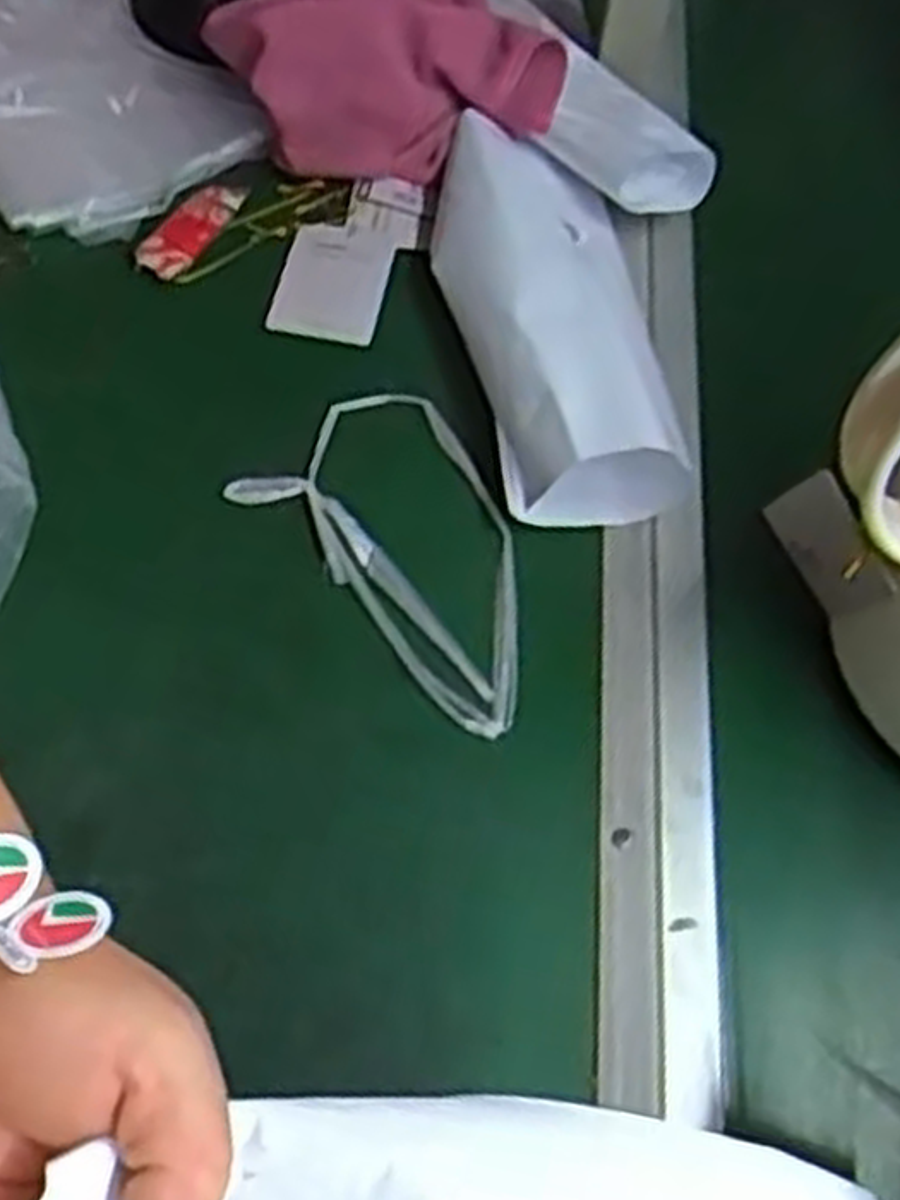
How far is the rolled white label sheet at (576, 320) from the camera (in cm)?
59.5
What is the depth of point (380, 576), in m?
0.557
